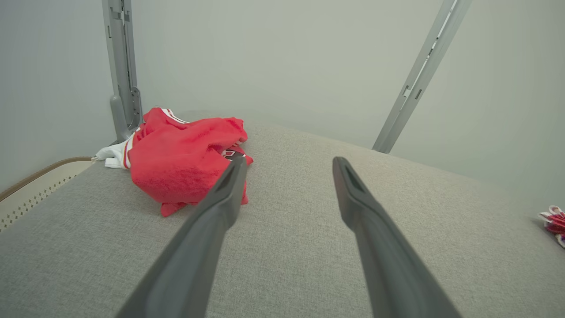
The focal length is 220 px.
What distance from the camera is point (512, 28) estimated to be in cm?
60.1

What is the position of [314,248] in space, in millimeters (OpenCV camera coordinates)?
(38, 116, 255)

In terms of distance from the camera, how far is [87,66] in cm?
58.8

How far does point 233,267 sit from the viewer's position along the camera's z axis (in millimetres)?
219

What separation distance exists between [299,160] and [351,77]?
1.567 feet

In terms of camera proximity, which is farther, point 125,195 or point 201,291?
point 125,195

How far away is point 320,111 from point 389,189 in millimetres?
478

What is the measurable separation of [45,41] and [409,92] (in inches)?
40.18

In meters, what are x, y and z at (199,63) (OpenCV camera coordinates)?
(-0.298, -0.321, 0.775)

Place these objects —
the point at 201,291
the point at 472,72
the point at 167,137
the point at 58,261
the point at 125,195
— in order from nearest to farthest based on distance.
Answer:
the point at 201,291 < the point at 58,261 < the point at 125,195 < the point at 167,137 < the point at 472,72

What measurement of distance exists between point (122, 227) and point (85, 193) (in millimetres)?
83

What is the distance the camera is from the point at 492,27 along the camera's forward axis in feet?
2.00

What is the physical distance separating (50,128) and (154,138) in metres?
0.45

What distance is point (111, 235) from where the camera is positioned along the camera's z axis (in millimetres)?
221

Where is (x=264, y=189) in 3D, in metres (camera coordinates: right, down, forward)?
(-0.026, 0.055, 0.317)

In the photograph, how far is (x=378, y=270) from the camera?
60 mm

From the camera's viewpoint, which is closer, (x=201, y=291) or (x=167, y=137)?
(x=201, y=291)

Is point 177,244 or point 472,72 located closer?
point 177,244

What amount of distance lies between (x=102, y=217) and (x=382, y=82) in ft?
2.62

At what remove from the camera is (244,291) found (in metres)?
0.20

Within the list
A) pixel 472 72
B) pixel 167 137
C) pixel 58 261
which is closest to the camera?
pixel 58 261

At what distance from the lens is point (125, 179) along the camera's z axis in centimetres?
28.8

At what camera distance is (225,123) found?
1.240 feet
